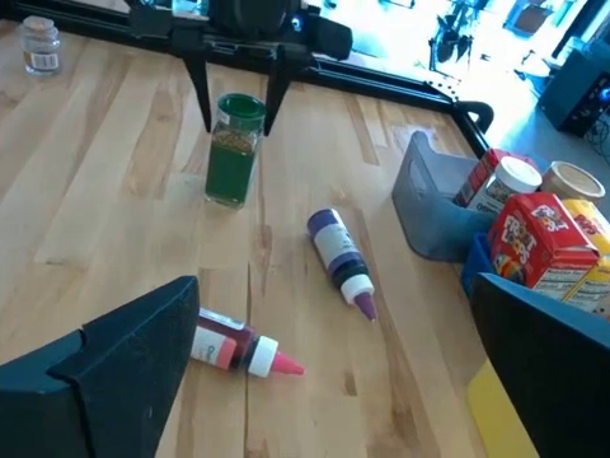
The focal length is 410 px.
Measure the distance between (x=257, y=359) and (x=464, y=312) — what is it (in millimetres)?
229

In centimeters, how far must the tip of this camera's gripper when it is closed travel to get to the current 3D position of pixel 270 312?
25.6

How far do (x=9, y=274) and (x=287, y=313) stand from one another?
22.1 centimetres

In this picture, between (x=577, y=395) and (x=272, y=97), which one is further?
(x=272, y=97)

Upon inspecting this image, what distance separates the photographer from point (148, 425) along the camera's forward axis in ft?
0.261

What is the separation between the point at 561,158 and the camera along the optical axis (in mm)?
2872

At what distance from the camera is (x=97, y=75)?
538 millimetres

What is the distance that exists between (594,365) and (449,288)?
0.380 metres

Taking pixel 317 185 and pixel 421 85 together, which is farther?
pixel 421 85

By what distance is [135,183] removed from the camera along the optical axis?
0.421 m

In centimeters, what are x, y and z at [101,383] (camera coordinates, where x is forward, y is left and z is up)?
(6.4, 3.2, -2.4)

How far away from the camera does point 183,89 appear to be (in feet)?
1.867

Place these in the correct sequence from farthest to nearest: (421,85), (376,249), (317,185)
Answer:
1. (421,85)
2. (317,185)
3. (376,249)

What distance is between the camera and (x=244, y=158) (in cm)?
38.5

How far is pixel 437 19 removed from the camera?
3494 millimetres

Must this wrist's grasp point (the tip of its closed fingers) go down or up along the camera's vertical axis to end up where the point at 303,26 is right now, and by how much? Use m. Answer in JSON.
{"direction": "up", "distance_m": 0.196}

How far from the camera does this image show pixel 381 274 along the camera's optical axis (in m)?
0.423

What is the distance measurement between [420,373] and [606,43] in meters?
3.801

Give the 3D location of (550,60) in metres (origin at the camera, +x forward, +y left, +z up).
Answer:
(3.587, -2.155, 1.475)

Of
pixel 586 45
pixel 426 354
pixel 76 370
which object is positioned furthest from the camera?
pixel 586 45

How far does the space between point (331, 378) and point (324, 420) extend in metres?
0.034

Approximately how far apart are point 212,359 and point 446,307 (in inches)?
9.45

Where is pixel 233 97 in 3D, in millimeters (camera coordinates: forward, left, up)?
(375, 65, 119)

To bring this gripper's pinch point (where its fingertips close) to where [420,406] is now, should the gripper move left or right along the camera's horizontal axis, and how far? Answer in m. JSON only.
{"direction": "right", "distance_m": 0.081}

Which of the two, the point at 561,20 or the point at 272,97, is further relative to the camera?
the point at 561,20

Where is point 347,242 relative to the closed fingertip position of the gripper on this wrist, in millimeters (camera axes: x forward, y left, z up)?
(282, -29, 6)

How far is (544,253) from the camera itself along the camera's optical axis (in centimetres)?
32.3
